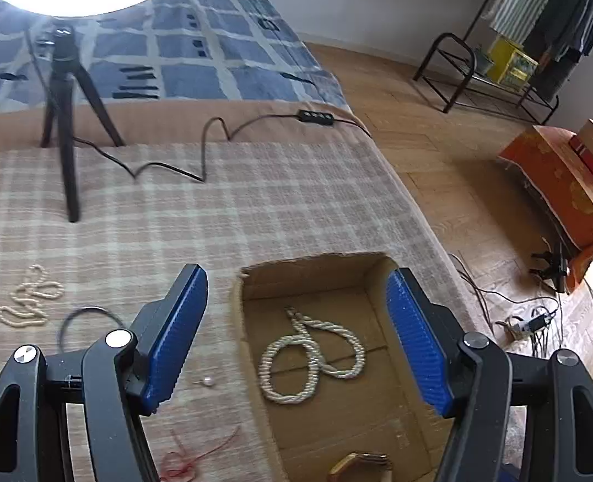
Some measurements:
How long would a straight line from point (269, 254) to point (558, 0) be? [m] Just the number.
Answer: 2.275
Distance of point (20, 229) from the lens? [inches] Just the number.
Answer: 11.1
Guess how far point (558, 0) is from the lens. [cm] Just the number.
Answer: 117.5
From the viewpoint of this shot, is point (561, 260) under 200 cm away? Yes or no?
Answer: yes
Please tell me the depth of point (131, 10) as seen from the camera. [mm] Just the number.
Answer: 652
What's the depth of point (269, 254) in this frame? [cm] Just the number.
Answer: 38.6
